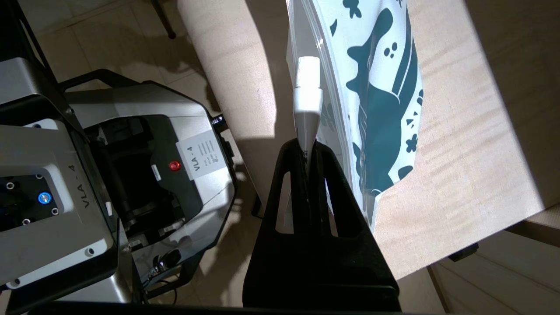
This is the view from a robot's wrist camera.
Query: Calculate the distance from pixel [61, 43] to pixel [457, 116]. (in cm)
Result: 118.0 cm
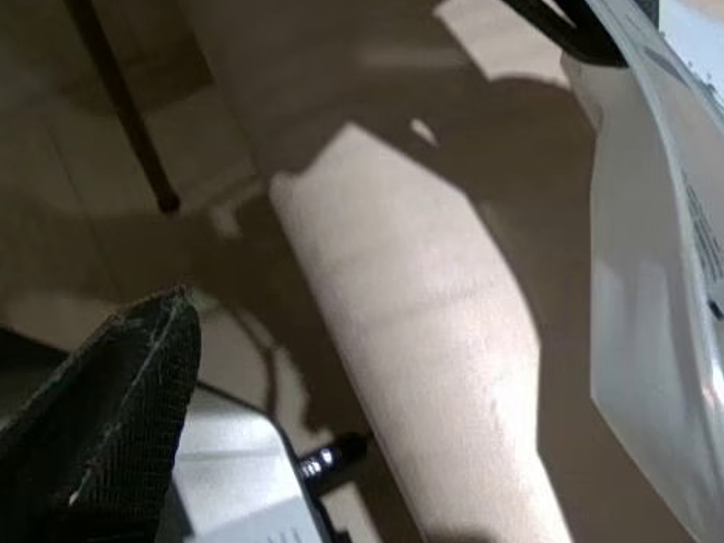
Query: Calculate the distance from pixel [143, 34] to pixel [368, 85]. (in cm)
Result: 94.1 cm
